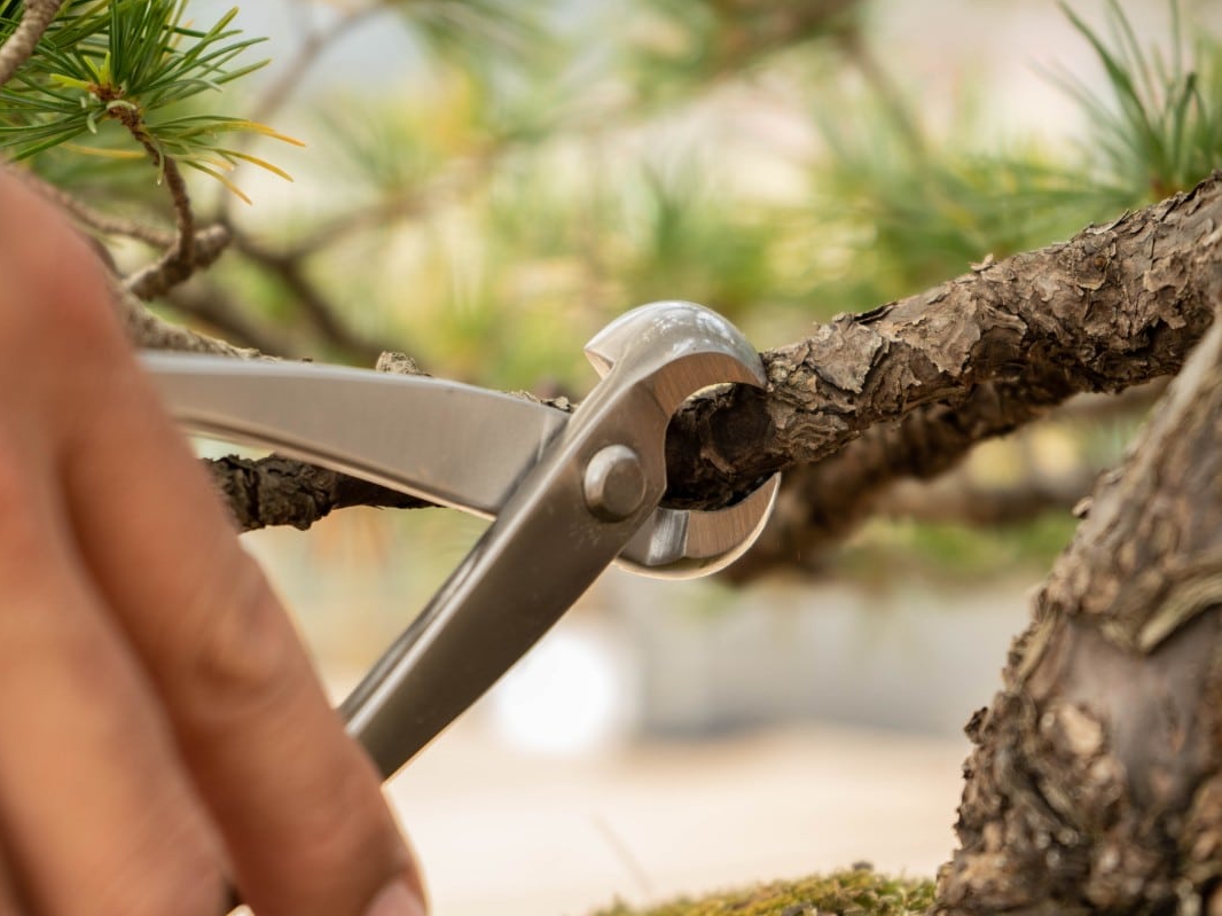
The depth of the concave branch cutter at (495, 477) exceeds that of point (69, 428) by 3.7 cm.
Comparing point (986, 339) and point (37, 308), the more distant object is point (986, 339).
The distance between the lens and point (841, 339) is 28.2 cm.
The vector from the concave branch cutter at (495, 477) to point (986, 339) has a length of 7.8 cm.
